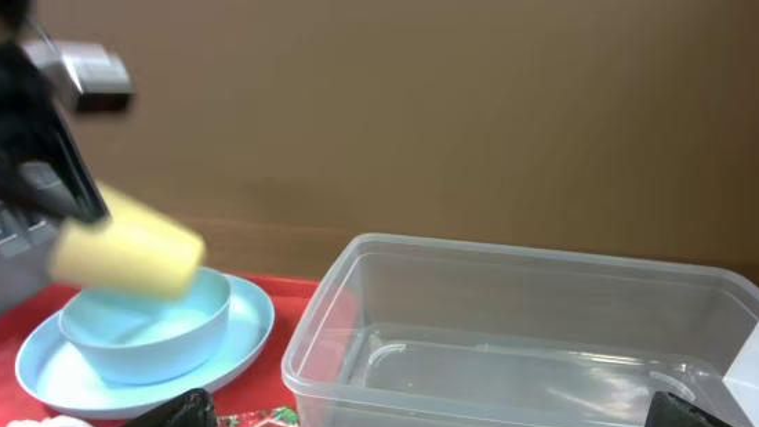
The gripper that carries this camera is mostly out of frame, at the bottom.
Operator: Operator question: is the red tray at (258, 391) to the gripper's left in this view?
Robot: Yep
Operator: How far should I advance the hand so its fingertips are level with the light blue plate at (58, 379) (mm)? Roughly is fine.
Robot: About 183 mm
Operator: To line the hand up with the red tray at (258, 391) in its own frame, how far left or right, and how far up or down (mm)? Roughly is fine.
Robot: Left 131 mm / down 169 mm
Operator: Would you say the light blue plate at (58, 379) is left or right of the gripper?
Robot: Left
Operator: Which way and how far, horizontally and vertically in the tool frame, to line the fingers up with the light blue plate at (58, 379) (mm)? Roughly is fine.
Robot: Left 275 mm / down 153 mm
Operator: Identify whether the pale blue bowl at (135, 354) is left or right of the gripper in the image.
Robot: Left
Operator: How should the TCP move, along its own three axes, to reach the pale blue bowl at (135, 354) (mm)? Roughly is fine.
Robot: Left 204 mm / down 123 mm / forward 174 mm
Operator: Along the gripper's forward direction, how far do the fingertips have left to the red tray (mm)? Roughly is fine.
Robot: About 189 mm
